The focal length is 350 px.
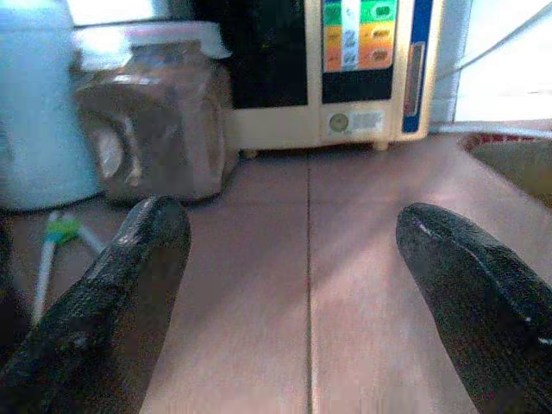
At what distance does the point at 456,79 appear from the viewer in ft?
1.610

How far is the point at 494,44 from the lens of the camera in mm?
465

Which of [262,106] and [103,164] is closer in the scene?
[103,164]

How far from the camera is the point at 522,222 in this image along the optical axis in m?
0.257

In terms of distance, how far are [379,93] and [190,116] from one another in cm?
19.6

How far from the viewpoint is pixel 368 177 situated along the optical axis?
0.341 m

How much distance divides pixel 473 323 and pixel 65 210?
340mm

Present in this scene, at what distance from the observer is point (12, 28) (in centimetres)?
26.7

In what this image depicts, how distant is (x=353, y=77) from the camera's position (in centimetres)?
34.4

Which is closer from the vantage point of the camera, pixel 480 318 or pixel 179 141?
pixel 480 318

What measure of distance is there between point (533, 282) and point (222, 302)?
162mm

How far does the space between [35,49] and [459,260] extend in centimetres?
33.9

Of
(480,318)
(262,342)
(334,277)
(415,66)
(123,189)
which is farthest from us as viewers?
(415,66)

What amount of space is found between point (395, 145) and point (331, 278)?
0.265m

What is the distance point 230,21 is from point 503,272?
13.33 inches

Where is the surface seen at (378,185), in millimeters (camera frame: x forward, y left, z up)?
(322, -95, 20)

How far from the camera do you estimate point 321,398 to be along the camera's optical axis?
14.5 centimetres

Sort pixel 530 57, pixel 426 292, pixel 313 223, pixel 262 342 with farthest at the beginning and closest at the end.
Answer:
pixel 530 57, pixel 313 223, pixel 262 342, pixel 426 292

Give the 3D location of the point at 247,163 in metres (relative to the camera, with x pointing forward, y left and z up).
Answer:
(0.385, 0.033, 0.049)

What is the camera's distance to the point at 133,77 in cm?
25.8

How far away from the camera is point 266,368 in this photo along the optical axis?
15.9 cm

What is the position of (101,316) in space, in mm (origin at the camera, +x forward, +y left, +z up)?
(58, 30, -18)

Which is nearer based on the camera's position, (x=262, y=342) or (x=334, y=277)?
(x=262, y=342)
